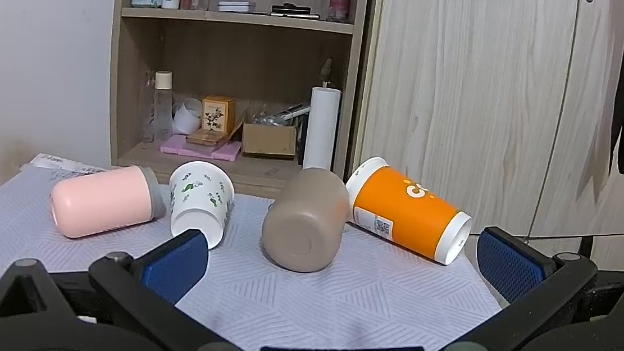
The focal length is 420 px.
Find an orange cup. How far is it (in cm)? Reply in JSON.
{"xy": [391, 205], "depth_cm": 45.4}
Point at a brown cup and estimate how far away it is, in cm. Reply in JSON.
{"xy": [304, 223], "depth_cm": 37.3}
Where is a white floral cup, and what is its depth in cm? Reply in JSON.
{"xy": [200, 188], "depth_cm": 41.1}
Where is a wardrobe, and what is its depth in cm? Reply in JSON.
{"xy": [487, 91], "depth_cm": 73.3}
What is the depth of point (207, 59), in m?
1.023
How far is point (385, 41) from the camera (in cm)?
70.4
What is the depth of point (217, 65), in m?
1.030
